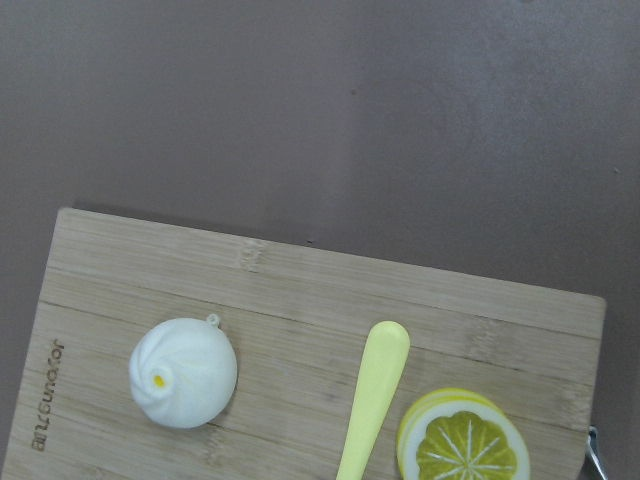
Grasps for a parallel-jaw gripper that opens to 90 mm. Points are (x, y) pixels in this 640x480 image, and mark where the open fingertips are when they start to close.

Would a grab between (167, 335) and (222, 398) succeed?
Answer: No

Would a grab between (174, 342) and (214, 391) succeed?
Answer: No

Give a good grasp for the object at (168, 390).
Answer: [[175, 300], [209, 443]]

